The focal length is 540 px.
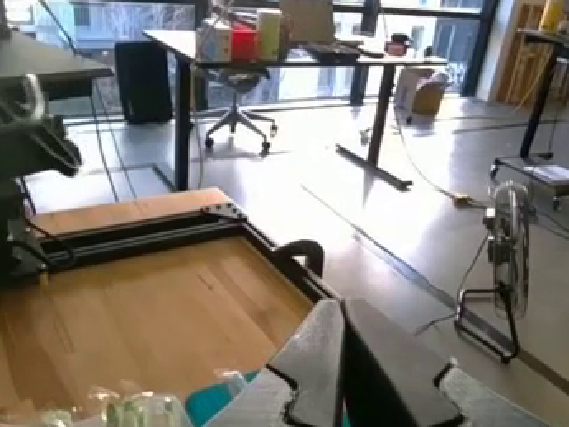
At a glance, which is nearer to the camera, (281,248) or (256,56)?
(281,248)

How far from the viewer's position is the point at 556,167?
3.482 meters

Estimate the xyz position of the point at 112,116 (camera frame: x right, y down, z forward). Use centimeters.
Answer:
(-118.6, -67.3, 374.7)

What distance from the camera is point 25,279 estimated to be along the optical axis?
0.716 metres

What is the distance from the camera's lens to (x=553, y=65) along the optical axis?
10.787 ft

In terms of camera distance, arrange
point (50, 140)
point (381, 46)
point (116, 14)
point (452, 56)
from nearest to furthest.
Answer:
point (50, 140) < point (381, 46) < point (116, 14) < point (452, 56)

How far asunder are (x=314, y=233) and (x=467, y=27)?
352.2 cm

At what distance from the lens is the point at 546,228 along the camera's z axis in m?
3.069

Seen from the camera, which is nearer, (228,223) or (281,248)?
(281,248)

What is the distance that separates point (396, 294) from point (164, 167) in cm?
164.6

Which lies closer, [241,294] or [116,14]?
[241,294]

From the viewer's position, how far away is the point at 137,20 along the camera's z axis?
145.65 inches

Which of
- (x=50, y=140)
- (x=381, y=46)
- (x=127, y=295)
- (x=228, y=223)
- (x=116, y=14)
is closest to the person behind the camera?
(x=50, y=140)

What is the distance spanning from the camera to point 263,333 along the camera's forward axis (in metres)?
0.669

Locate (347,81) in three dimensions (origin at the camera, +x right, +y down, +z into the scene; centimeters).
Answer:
(55.9, -116.7, 475.8)

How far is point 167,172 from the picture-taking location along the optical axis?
3.159m

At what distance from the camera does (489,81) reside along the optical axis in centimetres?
528.5

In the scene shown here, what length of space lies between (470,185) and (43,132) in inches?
136.72

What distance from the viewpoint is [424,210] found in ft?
10.235

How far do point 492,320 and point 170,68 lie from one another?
263.9 cm

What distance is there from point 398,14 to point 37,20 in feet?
9.840

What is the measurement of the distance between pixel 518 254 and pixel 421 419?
2059mm

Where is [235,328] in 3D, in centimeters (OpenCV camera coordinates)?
(-6.2, 14.6, 67.4)
